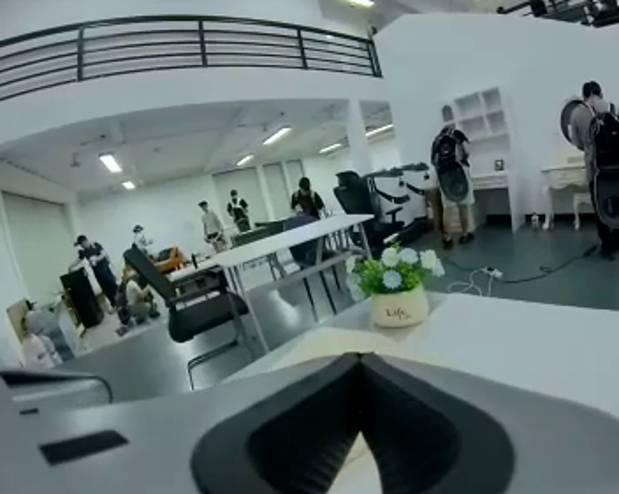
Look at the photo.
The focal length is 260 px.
Distance from camera to point [173, 336]: does it exceed 68 cm? -> Yes.
Please compute the straight-line distance between point [194, 199] and point [192, 371]. -> 503 cm.
From the camera, how far is point [364, 292]? -> 52 cm.
How far off is point [261, 16] from whoever took this picture? -> 330 cm.
I'm trying to tell which is farther from the camera, point [484, 276] or point [194, 199]. -> Point [194, 199].
